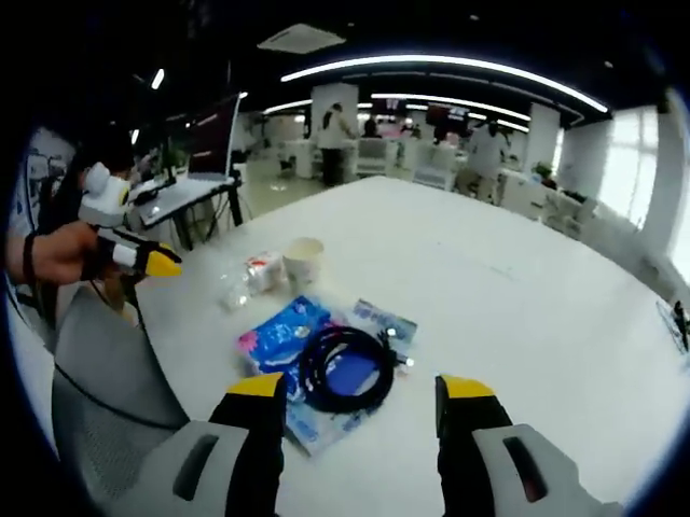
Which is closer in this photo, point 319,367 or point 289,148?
point 319,367

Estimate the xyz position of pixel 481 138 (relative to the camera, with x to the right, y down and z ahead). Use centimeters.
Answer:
(148.1, -153.0, 206.0)

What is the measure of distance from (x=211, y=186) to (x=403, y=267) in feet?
1.65

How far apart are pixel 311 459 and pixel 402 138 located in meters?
3.54

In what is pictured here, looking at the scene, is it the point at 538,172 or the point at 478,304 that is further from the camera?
the point at 538,172

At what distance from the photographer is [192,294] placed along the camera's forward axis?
1.186ft

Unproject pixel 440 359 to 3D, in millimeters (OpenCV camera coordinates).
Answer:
(116, 125, 279)

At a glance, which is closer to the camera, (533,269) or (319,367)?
(319,367)

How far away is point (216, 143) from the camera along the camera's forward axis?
47.2 cm

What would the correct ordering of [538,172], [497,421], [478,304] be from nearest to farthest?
[497,421] < [478,304] < [538,172]

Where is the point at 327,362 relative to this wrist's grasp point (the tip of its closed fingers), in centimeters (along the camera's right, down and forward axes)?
(-4.4, 5.4, 11.9)

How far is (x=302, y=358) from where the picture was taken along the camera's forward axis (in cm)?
24.8

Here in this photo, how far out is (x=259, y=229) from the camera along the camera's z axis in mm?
588

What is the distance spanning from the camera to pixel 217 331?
0.986 feet

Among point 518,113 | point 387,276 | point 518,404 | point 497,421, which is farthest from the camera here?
point 518,113

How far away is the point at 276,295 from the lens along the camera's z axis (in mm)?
375

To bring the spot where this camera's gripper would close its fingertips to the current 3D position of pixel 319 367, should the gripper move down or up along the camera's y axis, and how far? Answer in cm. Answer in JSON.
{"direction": "down", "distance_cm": 6.0}

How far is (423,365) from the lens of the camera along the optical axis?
0.27 meters

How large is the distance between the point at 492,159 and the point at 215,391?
3.01 m

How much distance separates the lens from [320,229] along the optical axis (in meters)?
0.59

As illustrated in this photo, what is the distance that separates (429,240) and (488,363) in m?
0.36

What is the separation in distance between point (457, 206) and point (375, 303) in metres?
0.65

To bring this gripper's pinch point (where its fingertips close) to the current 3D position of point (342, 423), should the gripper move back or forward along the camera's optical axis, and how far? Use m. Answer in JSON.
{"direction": "forward", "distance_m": 0.071}

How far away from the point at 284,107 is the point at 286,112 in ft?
0.53

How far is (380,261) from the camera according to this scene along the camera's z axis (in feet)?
1.56

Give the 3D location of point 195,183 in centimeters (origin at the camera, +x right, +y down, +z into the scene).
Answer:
(-47.9, -25.3, 52.2)

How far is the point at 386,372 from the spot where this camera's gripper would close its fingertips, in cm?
13.6
